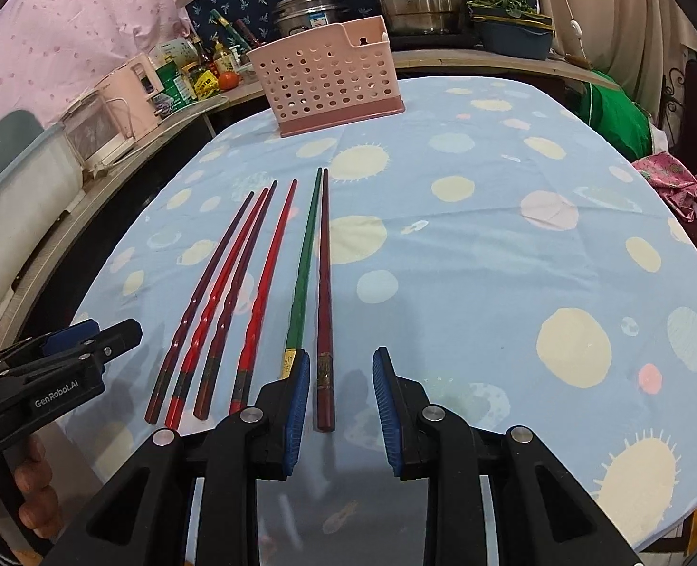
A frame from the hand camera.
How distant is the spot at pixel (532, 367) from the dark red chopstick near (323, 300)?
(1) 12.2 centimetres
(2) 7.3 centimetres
(1) 12.2 centimetres

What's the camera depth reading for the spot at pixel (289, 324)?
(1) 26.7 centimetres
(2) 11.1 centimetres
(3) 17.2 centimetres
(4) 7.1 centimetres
(3) 17.2 centimetres

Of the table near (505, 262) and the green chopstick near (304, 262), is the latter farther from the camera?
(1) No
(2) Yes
(2) Yes

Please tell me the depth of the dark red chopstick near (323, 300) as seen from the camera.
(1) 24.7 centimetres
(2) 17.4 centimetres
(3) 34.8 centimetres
(2) 17.4 centimetres

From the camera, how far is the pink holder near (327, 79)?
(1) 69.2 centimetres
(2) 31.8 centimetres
(2) 31.8 centimetres

